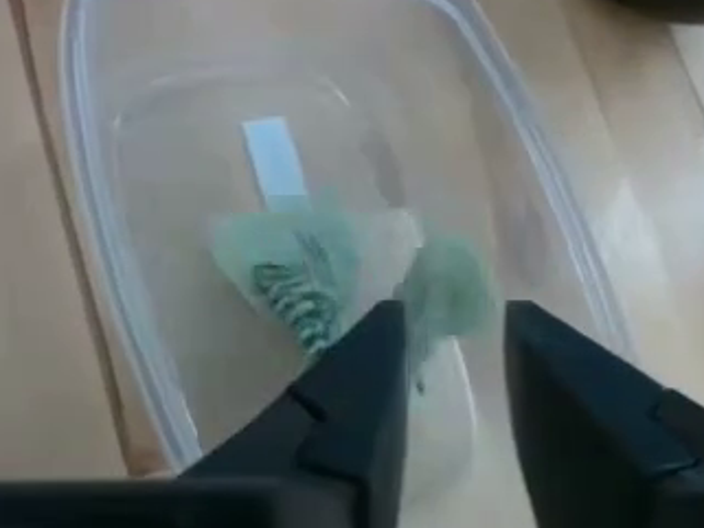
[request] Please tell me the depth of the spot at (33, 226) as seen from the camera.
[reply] 15.7 cm
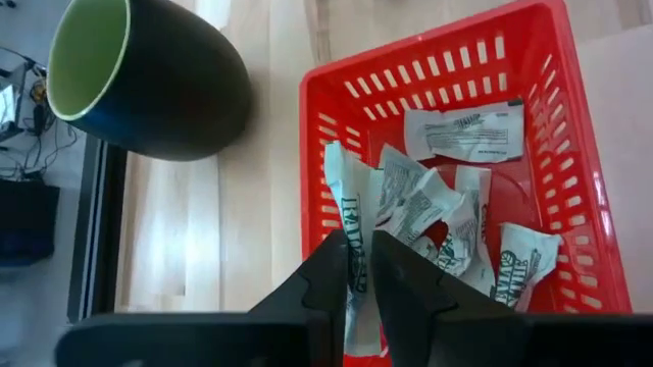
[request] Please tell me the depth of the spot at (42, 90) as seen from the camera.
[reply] 235.4 cm
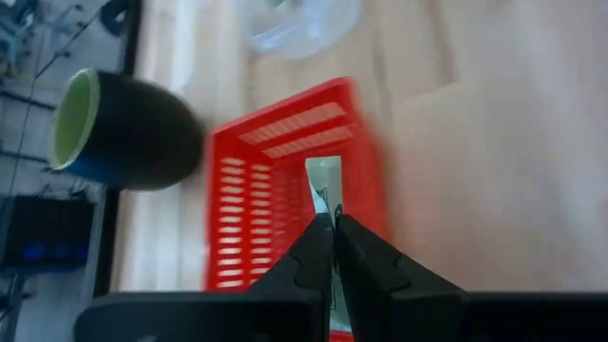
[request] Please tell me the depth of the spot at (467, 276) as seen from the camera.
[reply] 15.8 cm
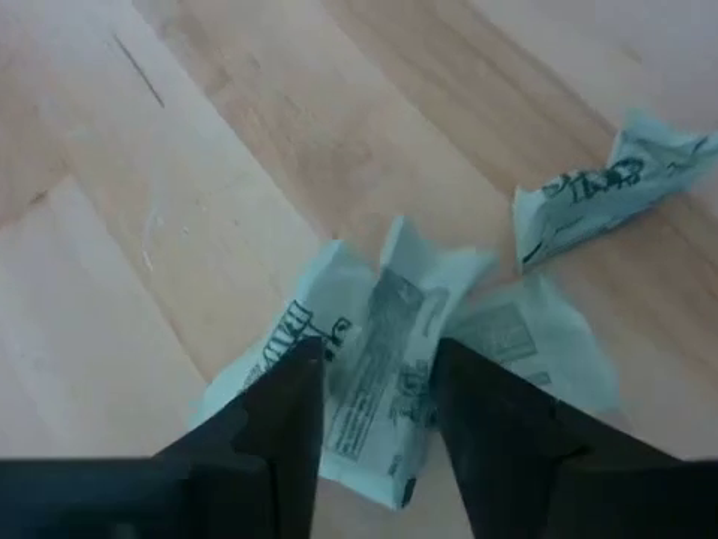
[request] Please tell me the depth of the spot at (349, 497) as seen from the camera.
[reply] 11.2 cm
